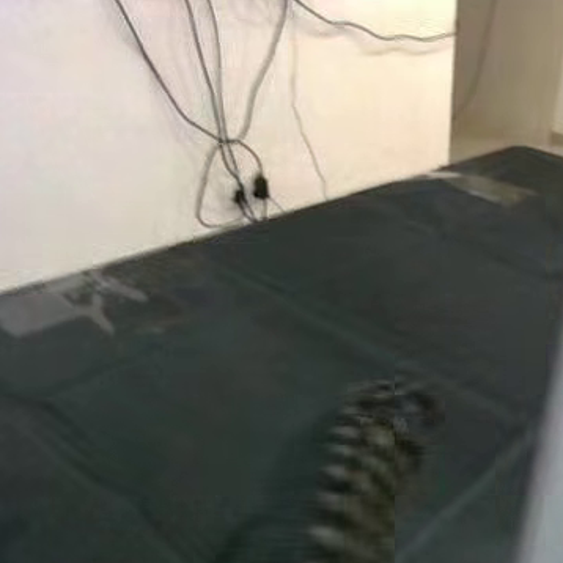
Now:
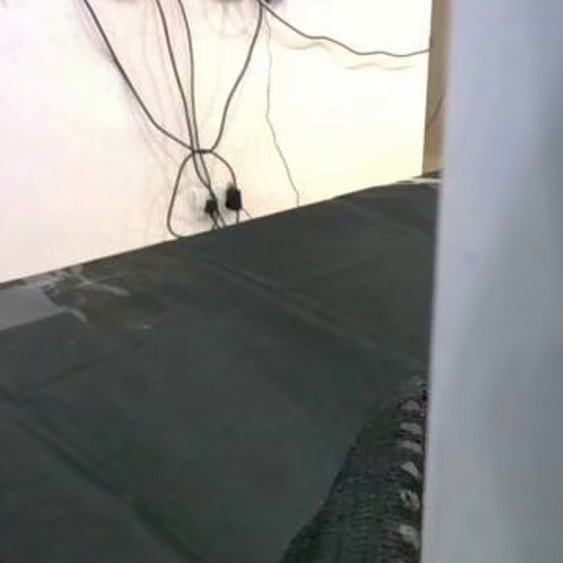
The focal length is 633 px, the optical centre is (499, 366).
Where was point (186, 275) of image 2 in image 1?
[200, 277]
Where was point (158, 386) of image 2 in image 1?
[167, 391]
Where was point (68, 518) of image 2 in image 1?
[76, 524]
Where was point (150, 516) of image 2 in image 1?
[153, 523]
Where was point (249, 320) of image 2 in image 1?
[259, 323]
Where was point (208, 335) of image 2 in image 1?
[218, 339]
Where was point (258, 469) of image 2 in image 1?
[259, 476]
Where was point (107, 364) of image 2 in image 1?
[120, 369]
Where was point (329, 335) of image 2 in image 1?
[336, 339]
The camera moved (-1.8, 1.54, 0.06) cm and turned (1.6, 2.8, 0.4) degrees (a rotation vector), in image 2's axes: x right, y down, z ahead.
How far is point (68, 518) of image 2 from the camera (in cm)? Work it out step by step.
Match in image 1: (76, 524)
Lens distortion: too large to triangulate
Estimated depth ≈ 27.5 cm
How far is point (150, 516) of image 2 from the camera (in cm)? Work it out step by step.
Match in image 1: (153, 523)
Lens distortion: small
Corrected for the turn = (153, 523) rotated by (-1.6, -2.8, -0.4) degrees = (110, 549)
Parallax in x = 110 − 150 = -40 px
Pixels from centre = 110 − 499 = -389 px
Depth = (focal length × move right − pixels from centre × move ahead) ÷ parallax = (633 × (-1.8) − (-389) × 0.06) ÷ (-40) = (-1139.4 − (-23.34)) ÷ (-40) = -1116.06 ÷ (-40) = 27.9 cm
